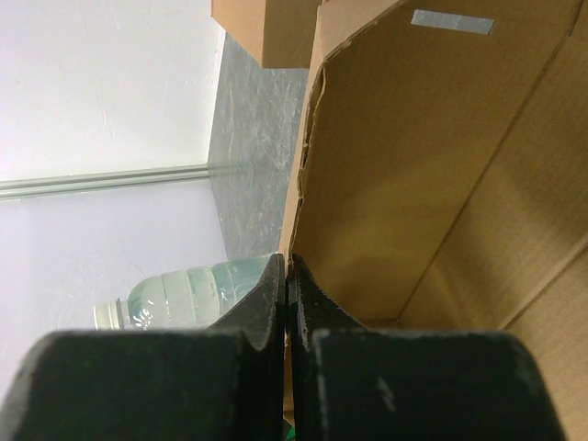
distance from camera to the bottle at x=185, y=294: 13.8 in.
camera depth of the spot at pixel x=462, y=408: 1.2 in.
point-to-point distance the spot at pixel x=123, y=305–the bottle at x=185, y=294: 2.4 in.
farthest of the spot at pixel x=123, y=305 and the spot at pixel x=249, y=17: The spot at pixel x=123, y=305.
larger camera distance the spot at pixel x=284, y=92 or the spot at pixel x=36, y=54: The spot at pixel x=36, y=54.
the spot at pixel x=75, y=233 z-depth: 31.2 in.
